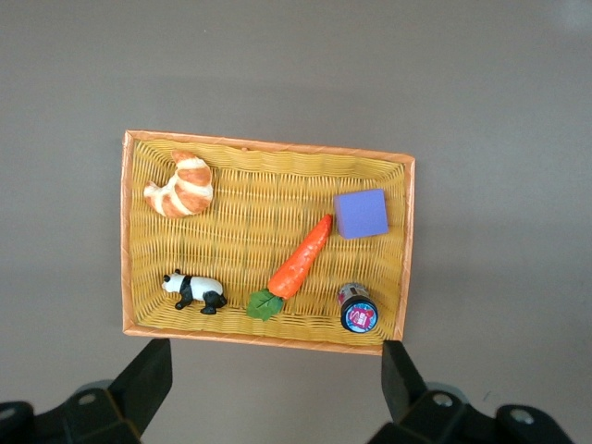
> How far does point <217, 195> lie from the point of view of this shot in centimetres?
It's 54 centimetres away.
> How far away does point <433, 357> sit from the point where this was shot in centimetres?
It's about 58 centimetres away.
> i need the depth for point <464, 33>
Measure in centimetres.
Maybe 53 centimetres.
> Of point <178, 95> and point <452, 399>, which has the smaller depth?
The nearer one is point <452, 399>.
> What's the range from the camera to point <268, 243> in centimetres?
Maybe 55 centimetres.
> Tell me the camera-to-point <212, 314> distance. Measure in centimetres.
The depth is 53 centimetres.
